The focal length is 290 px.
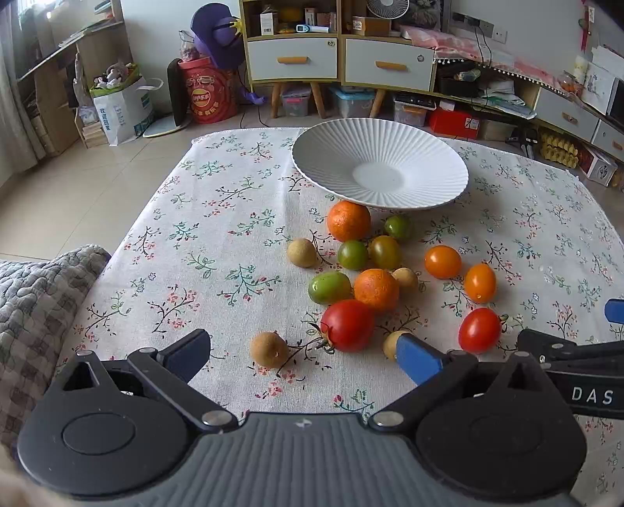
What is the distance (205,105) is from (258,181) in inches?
43.47

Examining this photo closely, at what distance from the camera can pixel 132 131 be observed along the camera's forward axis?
3.987 ft

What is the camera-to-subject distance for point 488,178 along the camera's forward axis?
356 mm

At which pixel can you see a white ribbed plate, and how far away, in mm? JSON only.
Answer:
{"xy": [429, 144], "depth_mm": 339}

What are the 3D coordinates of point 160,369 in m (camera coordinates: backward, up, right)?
(-0.080, -0.032, -0.045)

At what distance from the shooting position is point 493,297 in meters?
0.23

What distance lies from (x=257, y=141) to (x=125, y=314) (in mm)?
317

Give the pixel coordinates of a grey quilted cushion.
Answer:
(35, 296)

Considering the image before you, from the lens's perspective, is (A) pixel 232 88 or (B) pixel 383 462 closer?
(B) pixel 383 462

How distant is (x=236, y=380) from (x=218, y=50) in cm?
129.2

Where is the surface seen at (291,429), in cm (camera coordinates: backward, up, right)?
(-5.7, -3.6, -0.3)

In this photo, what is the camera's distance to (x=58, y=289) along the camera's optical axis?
226mm

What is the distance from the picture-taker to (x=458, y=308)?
0.749 feet

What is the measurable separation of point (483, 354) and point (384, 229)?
0.16m

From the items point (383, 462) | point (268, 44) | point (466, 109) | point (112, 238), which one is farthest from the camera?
point (466, 109)

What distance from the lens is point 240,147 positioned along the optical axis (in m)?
0.41

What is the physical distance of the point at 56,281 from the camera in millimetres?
227

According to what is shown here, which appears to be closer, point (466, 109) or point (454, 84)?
point (454, 84)

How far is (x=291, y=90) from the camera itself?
1.12 meters
